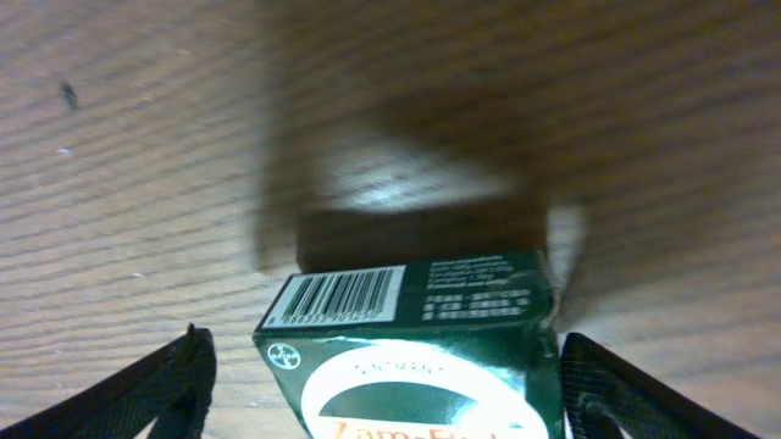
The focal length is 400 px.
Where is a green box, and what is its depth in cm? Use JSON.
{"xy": [408, 349], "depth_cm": 7.6}
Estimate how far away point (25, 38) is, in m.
0.093
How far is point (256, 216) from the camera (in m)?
0.103
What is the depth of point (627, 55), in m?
0.071
